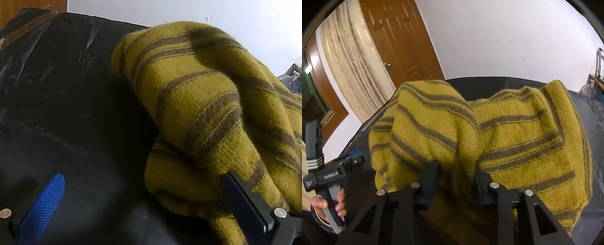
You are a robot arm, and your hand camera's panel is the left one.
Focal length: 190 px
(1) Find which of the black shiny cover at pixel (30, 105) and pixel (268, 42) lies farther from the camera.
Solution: Pixel (268, 42).
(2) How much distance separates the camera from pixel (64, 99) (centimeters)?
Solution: Around 21.4 centimeters.
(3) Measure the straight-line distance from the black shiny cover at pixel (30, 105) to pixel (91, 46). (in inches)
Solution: Around 6.9 inches.
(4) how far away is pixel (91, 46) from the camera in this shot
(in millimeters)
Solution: Around 315 millimeters.
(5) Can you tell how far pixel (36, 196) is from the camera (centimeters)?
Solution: Around 7.9 centimeters.
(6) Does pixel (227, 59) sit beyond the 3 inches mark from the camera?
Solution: Yes.
